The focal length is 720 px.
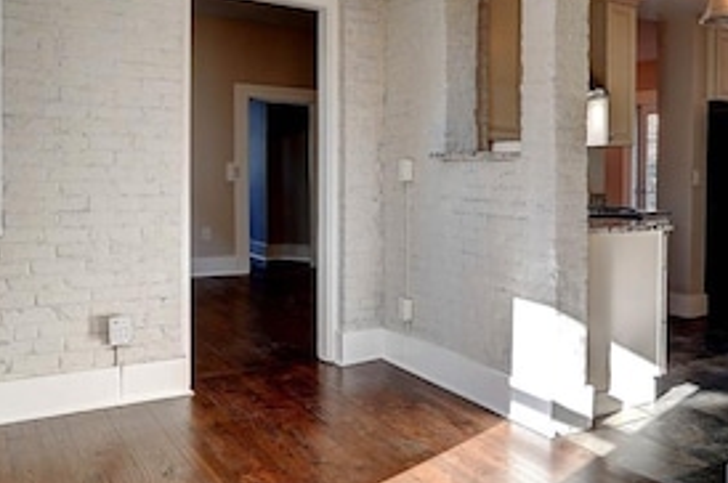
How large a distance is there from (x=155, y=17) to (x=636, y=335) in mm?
3316

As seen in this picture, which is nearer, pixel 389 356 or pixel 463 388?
pixel 463 388

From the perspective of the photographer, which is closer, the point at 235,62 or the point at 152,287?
the point at 152,287

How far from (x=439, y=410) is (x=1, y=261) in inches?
95.1

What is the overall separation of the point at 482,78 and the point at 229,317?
3309mm

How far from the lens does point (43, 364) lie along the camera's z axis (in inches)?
163

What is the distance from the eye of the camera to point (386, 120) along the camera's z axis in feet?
16.1

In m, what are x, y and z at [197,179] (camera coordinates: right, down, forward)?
(-1.80, -0.74, 8.42)

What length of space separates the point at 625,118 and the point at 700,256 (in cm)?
169

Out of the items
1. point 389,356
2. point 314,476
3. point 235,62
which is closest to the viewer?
point 314,476

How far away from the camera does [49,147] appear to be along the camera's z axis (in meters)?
4.06

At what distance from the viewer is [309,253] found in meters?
10.5

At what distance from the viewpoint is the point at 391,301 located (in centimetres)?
498

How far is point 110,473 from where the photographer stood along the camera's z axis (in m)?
3.36

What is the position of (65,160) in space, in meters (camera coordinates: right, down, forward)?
(-1.57, -0.46, 4.10)

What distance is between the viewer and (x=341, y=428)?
3778mm

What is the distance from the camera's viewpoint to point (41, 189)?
160 inches

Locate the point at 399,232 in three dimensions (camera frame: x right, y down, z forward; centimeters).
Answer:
(28, -8, 489)

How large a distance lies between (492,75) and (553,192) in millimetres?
1337

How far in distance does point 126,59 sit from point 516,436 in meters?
2.95

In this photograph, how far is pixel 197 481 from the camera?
3.22 metres

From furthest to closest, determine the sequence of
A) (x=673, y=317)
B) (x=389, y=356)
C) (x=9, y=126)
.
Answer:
(x=673, y=317)
(x=389, y=356)
(x=9, y=126)
